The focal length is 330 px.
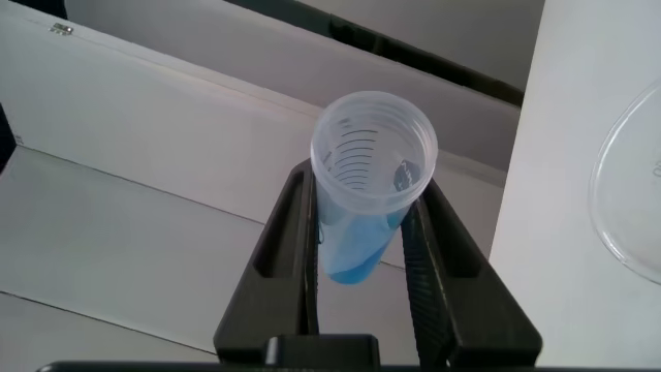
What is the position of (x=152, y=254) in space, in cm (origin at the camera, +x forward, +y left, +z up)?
(100.4, 52.1, -21.2)

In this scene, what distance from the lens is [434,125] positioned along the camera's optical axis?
3.400ft

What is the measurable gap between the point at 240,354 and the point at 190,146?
92.2 centimetres

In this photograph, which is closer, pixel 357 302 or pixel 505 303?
pixel 505 303

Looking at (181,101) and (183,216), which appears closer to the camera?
(181,101)

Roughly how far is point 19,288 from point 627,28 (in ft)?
4.474

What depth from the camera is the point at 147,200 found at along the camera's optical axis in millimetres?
1036

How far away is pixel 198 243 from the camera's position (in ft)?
3.375

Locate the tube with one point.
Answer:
(368,186)

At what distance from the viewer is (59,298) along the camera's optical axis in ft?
3.104

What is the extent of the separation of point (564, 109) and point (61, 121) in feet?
3.755

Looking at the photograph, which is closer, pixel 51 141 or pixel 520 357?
pixel 520 357

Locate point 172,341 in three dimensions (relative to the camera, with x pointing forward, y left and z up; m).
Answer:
(0.961, 0.439, -0.455)

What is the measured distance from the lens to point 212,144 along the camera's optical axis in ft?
2.917

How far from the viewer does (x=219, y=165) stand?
0.936 metres

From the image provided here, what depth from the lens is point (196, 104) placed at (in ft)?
2.674

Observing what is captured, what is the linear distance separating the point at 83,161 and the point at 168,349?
62.3cm

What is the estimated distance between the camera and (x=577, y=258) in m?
0.241
